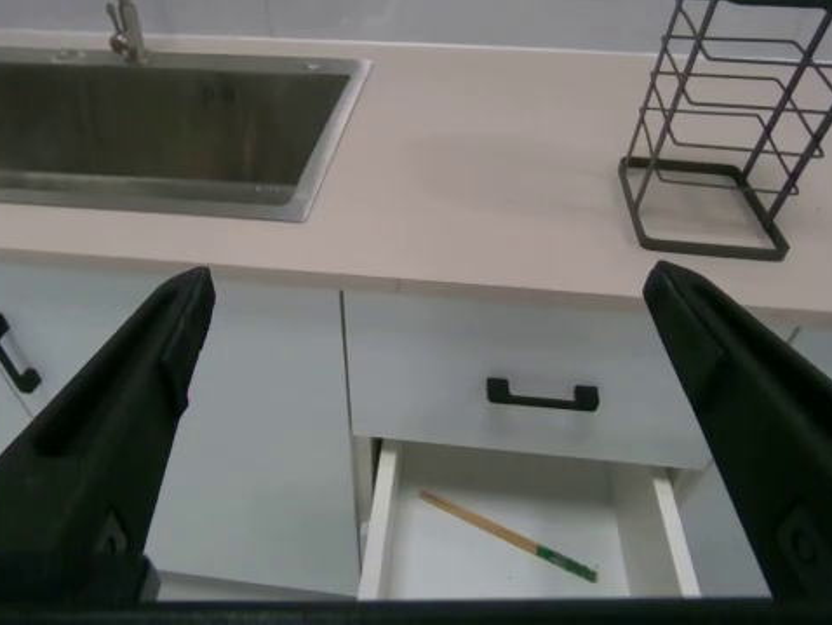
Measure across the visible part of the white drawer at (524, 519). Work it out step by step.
Actual size ≈ 32.3 cm
Endpoints: (371, 519), (679, 519)
Size in pixels = 679 - 371 = 308 px
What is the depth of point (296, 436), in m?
0.619
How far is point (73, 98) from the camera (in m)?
0.849
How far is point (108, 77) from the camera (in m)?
0.825
